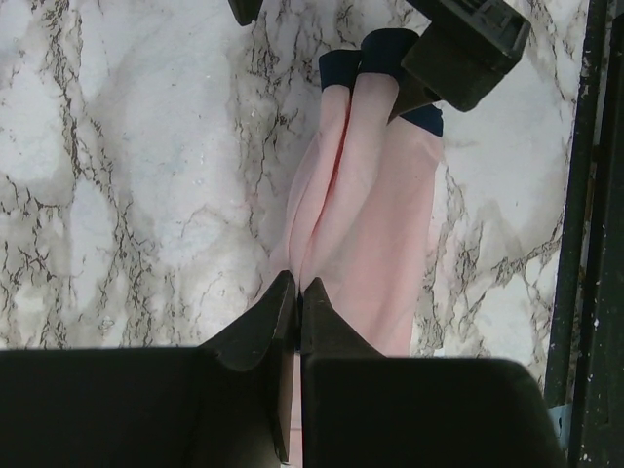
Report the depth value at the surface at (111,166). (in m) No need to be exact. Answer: Depth: 0.22m.
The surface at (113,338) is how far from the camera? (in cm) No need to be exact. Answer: I'd say 22cm.
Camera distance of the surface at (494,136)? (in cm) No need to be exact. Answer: Maybe 24cm.
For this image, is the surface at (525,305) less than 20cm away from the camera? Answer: no
